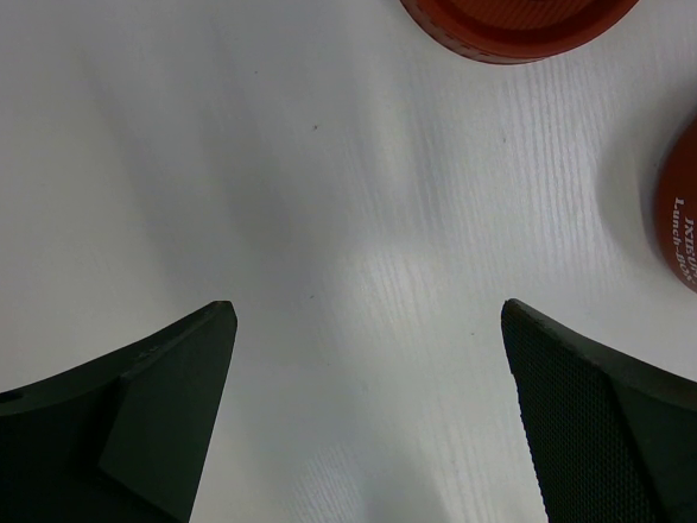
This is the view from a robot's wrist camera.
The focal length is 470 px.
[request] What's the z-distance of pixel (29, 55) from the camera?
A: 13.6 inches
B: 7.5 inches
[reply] B
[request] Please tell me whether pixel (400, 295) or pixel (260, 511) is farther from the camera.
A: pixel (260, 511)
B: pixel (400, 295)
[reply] A
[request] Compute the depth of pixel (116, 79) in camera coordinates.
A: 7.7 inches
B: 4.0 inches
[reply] A
